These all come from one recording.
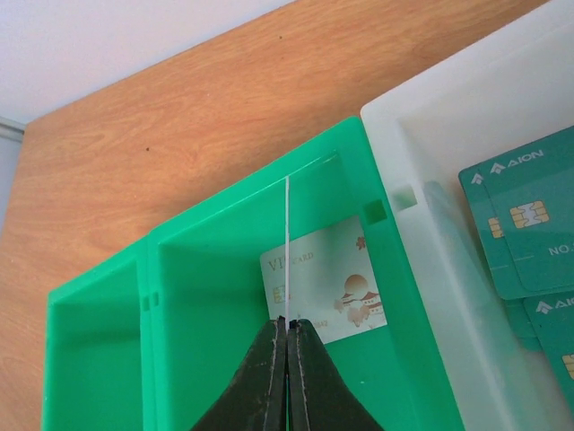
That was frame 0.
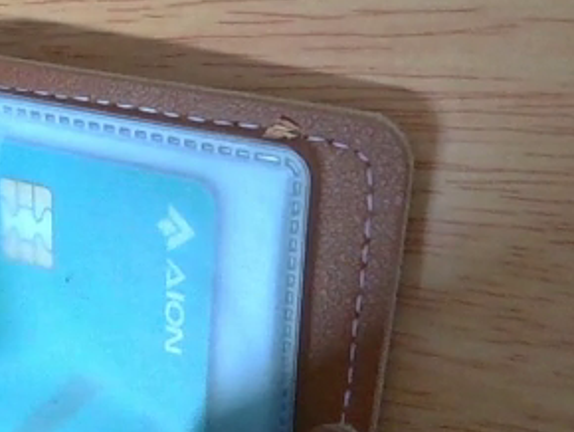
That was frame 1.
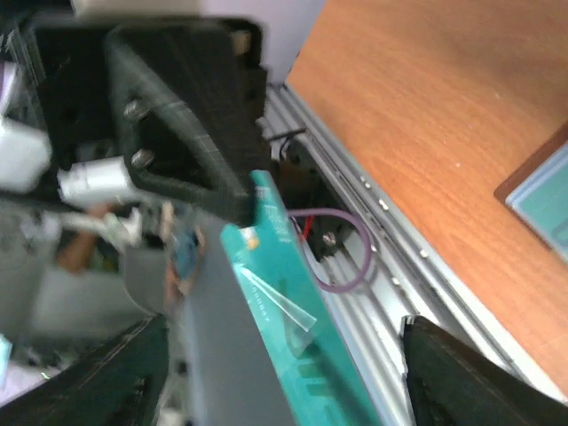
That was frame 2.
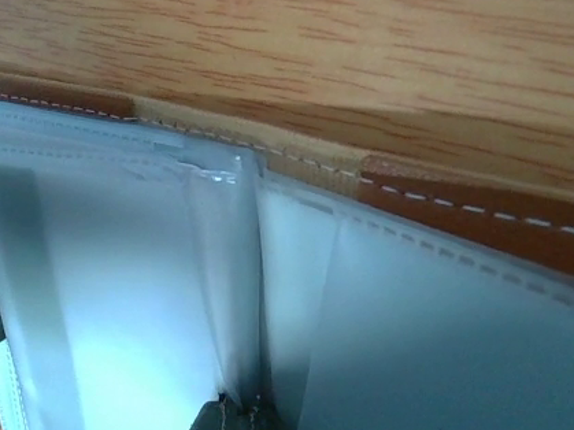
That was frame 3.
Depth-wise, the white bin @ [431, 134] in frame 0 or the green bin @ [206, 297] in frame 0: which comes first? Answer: The white bin.
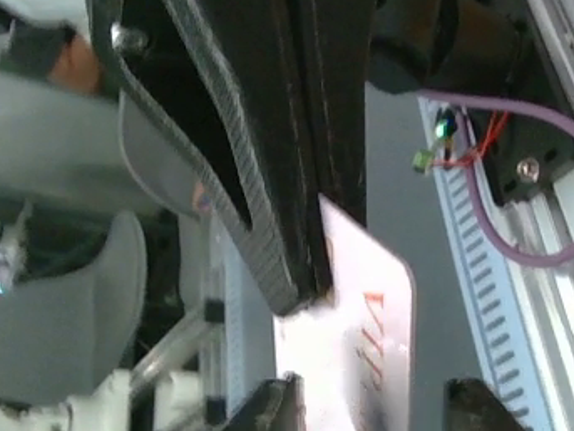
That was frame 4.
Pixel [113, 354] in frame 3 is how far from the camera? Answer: 9.5 cm.
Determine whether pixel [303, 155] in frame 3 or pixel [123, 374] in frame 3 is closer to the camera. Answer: Pixel [303, 155] in frame 3.
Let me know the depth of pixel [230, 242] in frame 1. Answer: 8.4 cm.
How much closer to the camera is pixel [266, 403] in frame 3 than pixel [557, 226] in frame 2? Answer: 13.0 cm.
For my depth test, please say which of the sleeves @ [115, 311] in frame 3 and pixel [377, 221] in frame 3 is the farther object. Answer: The sleeves @ [115, 311] in frame 3.
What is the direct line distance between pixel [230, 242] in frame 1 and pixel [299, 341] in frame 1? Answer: 1.3 cm.
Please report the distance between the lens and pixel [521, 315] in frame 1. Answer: 8.0 cm.
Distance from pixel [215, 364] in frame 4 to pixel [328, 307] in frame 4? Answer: 69.1 cm.
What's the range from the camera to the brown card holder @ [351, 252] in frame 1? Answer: 8.2 cm.
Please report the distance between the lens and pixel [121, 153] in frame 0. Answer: 38.3 cm.
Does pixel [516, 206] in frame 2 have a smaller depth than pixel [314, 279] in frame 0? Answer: No.
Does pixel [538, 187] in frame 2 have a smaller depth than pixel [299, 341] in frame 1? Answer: No.
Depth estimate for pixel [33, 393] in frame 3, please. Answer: 11.0 cm.
